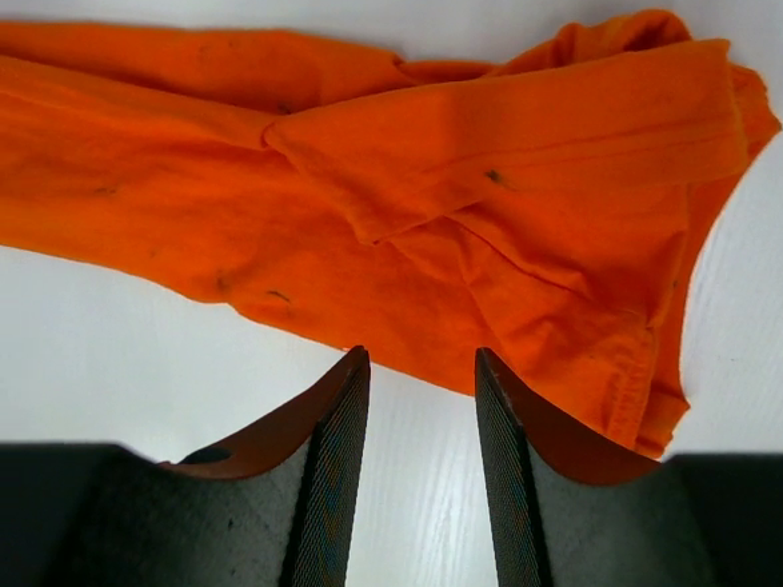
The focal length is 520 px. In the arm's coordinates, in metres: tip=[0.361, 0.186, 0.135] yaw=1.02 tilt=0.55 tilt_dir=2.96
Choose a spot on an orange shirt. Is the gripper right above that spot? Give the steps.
Orange shirt: pixel (467, 202)
Where the gripper would land: (471, 256)
Error right in the picture: about -0.001 m
Error up in the picture: about 0.027 m
Picture right, in the arm's axes = (cos(yaw), sin(yaw)) = (cos(1.02), sin(1.02)) = (0.523, 0.852)
Picture up, in the arm's axes = (-sin(yaw), cos(yaw)) = (-0.852, 0.523)
Move = error right * picture right + error up * picture up = -0.001 * (0.523, 0.852) + 0.027 * (-0.852, 0.523) = (-0.024, 0.013) m
New position = tip + move = (0.361, 0.186) + (-0.024, 0.013) = (0.337, 0.199) m
Length of the move = sqrt((-0.024)^2 + 0.013^2) = 0.027 m
Lined up (within 0.02 m)? 0.027 >= 0.02, so no
